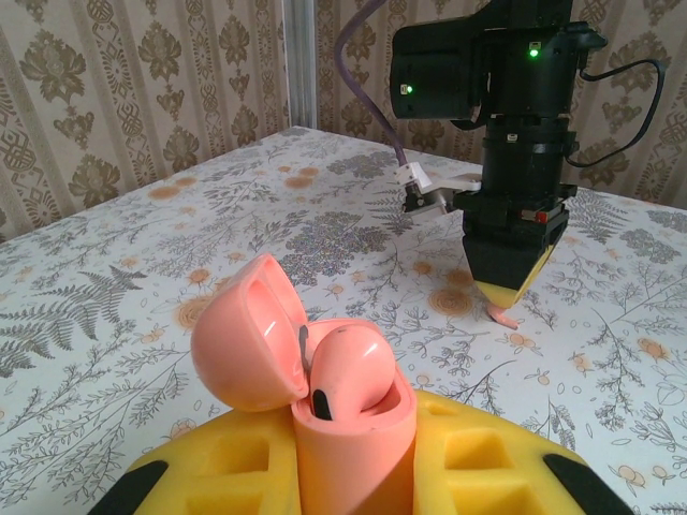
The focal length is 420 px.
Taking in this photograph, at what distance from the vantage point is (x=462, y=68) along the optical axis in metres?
0.29

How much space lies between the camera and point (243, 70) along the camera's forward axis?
696 millimetres

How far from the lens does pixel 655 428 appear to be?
0.27 metres

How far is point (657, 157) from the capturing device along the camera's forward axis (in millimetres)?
578

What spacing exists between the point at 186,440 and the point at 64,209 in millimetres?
554

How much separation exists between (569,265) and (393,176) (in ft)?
0.91

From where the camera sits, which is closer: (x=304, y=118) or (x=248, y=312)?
(x=248, y=312)

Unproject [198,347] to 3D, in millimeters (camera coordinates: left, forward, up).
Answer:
(23, 64, -14)

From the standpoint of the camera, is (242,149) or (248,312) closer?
(248,312)

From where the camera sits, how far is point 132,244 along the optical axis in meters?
0.46

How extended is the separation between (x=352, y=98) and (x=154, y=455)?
79.1cm

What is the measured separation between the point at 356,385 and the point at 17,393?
33.0cm

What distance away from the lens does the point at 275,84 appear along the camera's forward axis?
772 millimetres

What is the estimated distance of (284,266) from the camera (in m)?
0.42

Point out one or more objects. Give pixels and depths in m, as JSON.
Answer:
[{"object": "pink case", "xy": [354, 430], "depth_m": 0.062}]

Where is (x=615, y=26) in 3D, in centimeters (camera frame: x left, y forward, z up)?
(-34.6, 53.4, 29.9)

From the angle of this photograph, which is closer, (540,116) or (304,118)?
(540,116)

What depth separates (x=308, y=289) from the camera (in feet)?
1.29
